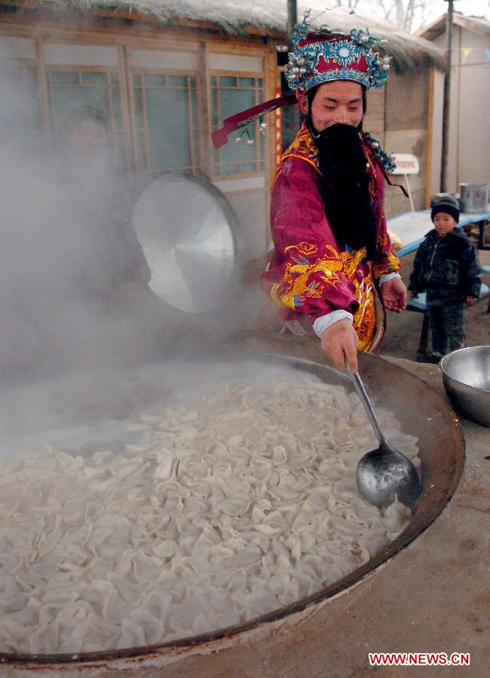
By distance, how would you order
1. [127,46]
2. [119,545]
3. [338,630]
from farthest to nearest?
[127,46]
[119,545]
[338,630]

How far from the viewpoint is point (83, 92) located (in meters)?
5.10

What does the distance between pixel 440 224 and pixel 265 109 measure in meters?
3.07

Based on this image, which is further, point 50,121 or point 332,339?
point 50,121

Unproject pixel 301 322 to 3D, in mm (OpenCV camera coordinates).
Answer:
(306, -88, 3109)

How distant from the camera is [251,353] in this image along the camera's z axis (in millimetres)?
3143

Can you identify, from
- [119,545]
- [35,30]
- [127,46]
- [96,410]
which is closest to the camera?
[119,545]

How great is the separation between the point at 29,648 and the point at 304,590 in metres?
0.74

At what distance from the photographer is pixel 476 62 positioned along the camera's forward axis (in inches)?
468

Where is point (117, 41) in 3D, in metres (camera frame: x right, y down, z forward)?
(-1.18, -2.77, 5.31)

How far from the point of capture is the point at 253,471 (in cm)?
218

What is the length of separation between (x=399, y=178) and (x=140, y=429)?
392 inches

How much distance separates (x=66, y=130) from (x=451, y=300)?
3.72 metres

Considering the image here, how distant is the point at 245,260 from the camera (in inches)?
228

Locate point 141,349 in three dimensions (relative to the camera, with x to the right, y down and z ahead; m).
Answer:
(-0.61, 0.06, 3.35)

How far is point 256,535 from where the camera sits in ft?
5.99

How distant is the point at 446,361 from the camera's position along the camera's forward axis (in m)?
2.48

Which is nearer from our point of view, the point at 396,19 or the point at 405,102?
the point at 405,102

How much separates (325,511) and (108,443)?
1.04 meters

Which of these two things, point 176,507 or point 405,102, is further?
point 405,102

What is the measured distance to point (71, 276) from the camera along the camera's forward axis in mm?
4055

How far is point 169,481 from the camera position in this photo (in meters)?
2.14

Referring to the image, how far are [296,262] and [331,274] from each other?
150mm
